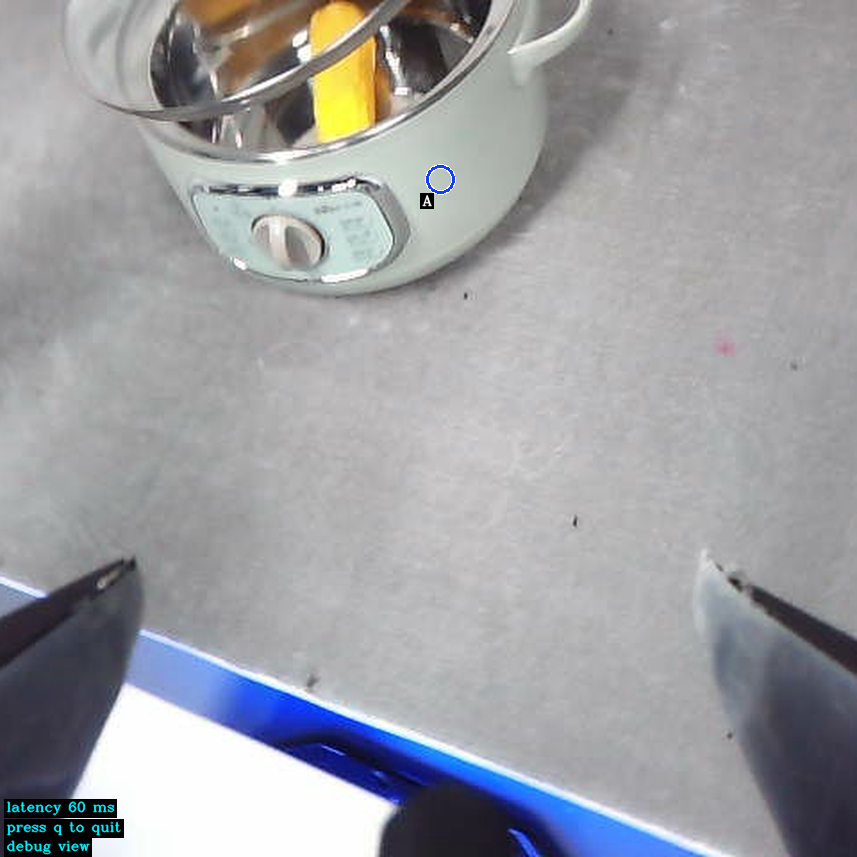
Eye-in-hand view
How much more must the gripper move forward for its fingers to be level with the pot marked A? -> 34.1 cm
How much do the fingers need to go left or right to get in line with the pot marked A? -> right 0.3 cm
